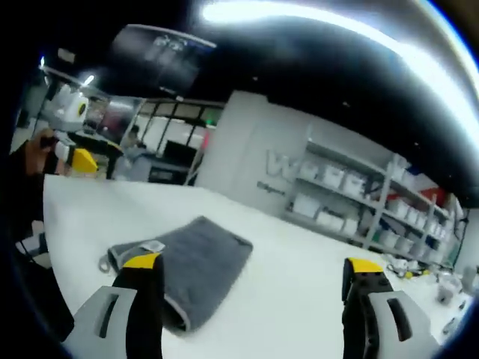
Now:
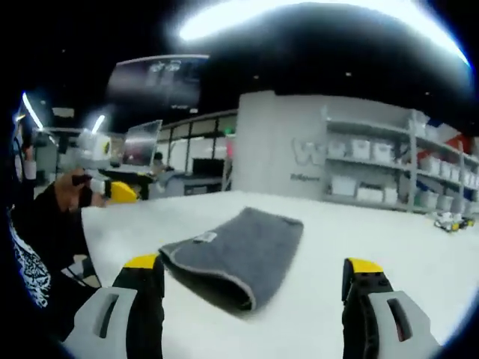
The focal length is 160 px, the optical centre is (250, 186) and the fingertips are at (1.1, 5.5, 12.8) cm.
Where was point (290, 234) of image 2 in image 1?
[238, 255]
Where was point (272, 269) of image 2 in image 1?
[211, 291]
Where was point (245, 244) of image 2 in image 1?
[191, 260]
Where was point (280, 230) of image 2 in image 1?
[228, 249]
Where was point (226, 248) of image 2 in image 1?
[172, 260]
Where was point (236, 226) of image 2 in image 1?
[187, 235]
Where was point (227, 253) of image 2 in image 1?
[171, 265]
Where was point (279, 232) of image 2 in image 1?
[227, 250]
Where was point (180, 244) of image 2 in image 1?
[130, 248]
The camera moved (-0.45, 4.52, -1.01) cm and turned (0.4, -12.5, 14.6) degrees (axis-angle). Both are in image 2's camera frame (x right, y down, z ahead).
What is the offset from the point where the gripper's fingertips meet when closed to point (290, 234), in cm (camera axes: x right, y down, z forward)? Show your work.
In image 1: (238, 255)
Lens distortion: too large to triangulate
Depth ≈ 35.3 cm
Right of the camera ≈ 9.4 cm
Down from the camera ≈ 11.2 cm
Offset = (right, down, depth) - fingertips = (9.4, 11.2, 35.3) - (1.1, 5.5, 12.8) = (8.3, 5.7, 22.5) cm
Is that point where the fingertips would close? no
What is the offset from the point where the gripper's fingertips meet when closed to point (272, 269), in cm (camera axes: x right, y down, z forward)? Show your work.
In image 1: (211, 291)
Lens distortion: too large to triangulate
Depth ≈ 20.8 cm
Right of the camera ≈ 3.1 cm
Down from the camera ≈ 12.1 cm
Offset = (right, down, depth) - fingertips = (3.1, 12.1, 20.8) - (1.1, 5.5, 12.8) = (2.0, 6.6, 8.0) cm
Is that point where the fingertips would close? no
